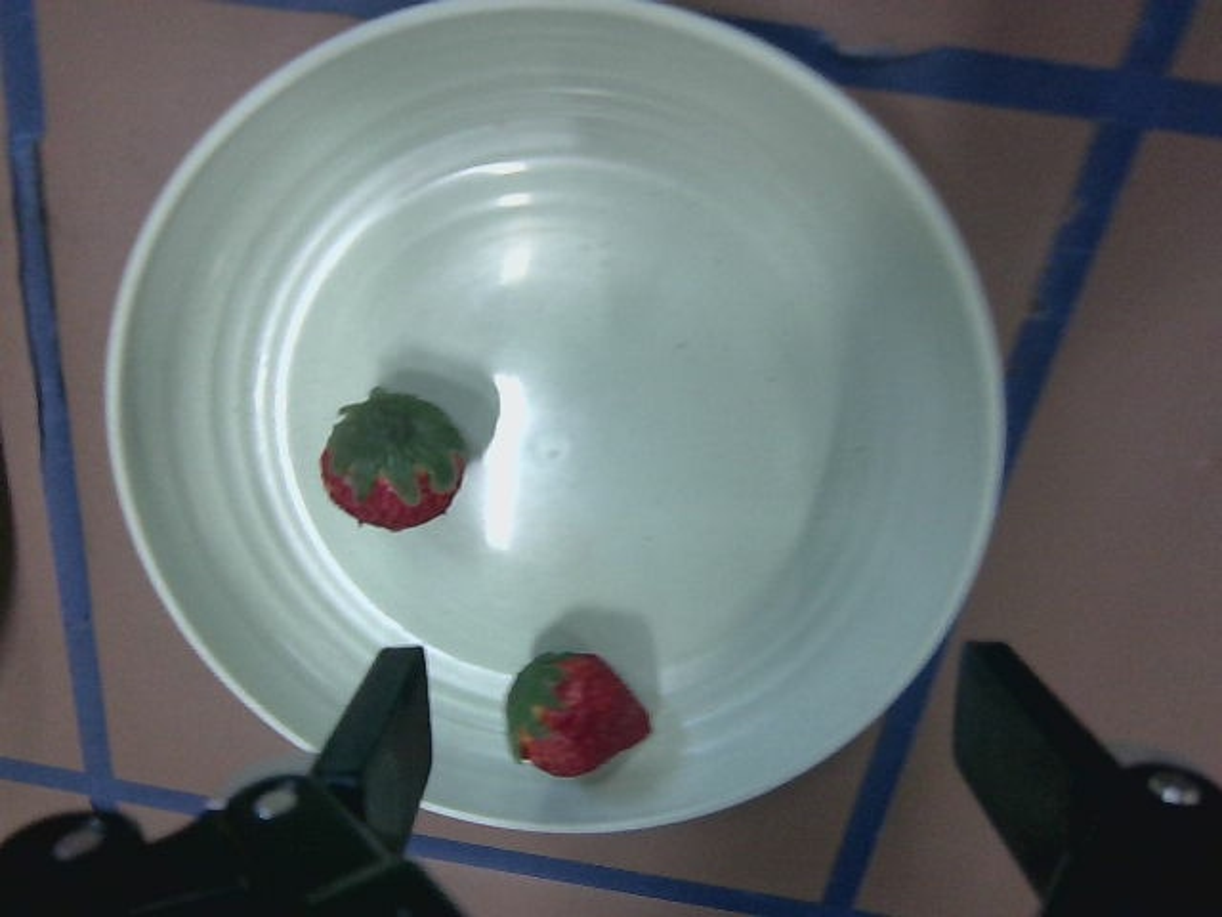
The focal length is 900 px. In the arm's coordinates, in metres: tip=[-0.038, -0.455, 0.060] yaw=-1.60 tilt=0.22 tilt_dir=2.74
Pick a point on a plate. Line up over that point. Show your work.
Plate: at (600, 228)
Going straight down, the gripper lands at: (699, 512)
Offset right in the picture ≈ -0.022 m
Offset up in the picture ≈ 0.067 m
Picture right, in the arm's axes = (cos(yaw), sin(yaw)) = (cos(-1.60), sin(-1.60)) = (-0.029, -1.000)
Picture up, in the arm's axes = (-sin(yaw), cos(yaw)) = (1.000, -0.029)
Move = offset right * picture right + offset up * picture up = -0.022 * (-0.029, -1.000) + 0.067 * (1.000, -0.029) = (0.068, 0.020) m
New position = tip + move = (-0.038, -0.455) + (0.068, 0.020) = (0.030, -0.435) m
Distance to move = sqrt(0.068^2 + 0.020^2) = 0.071 m
Already lined up (within 0.02 m)? 0.071 >= 0.02, so no
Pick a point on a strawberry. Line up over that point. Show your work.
Strawberry: at (575, 715)
Going straight down, the gripper lands at: (699, 512)
Offset right in the picture ≈ -0.030 m
Offset up in the picture ≈ -0.052 m
Picture right, in the arm's axes = (cos(yaw), sin(yaw)) = (cos(-1.60), sin(-1.60)) = (-0.029, -1.000)
Picture up, in the arm's axes = (-sin(yaw), cos(yaw)) = (1.000, -0.029)
Move = offset right * picture right + offset up * picture up = -0.030 * (-0.029, -1.000) + (-0.052) * (1.000, -0.029) = (-0.051, 0.032) m
New position = tip + move = (-0.038, -0.455) + (-0.051, 0.032) = (-0.089, -0.423) m
Distance to move = sqrt((-0.051)^2 + 0.032^2) = 0.060 m
Already lined up (within 0.02 m)? 0.060 >= 0.02, so no
